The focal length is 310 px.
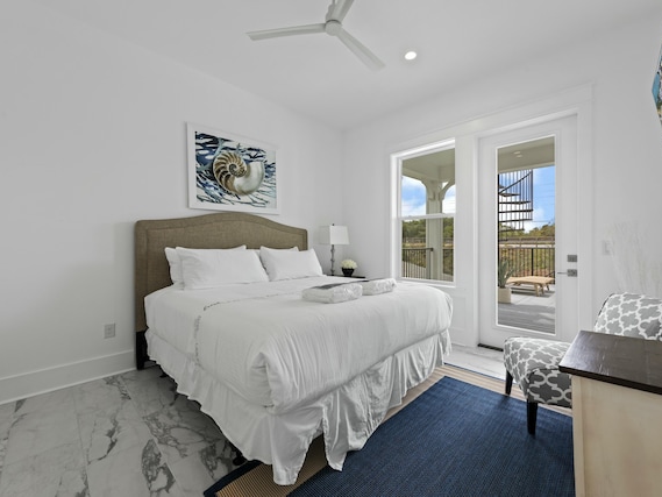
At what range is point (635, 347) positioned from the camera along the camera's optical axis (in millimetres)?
1186

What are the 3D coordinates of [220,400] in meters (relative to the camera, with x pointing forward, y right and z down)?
(1.67, -0.58, 0.81)

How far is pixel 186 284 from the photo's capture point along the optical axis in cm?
258

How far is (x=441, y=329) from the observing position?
8.17 feet

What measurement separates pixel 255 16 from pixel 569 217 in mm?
3098

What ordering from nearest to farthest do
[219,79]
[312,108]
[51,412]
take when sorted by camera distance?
[51,412] → [219,79] → [312,108]

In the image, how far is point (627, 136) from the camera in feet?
7.82

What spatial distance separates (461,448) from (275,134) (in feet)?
11.6

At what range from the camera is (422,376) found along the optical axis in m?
2.33

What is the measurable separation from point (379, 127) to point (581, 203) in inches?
96.3

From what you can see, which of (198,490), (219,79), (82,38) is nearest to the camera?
(198,490)

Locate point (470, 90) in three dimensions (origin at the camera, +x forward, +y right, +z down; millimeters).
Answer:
(3271, 1458, -1650)

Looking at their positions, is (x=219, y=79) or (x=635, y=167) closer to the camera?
(x=635, y=167)

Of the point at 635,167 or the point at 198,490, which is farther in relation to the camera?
the point at 635,167

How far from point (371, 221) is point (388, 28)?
2247mm

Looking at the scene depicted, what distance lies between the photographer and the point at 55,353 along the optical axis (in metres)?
2.42

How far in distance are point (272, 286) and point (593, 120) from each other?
2949mm

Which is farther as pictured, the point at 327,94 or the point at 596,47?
the point at 327,94

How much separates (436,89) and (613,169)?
181 cm

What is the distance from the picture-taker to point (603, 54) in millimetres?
2498

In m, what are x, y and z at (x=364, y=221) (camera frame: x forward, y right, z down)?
(4.35, 0.47, -0.37)

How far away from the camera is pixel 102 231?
2.62 metres

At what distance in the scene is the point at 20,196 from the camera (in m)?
2.26
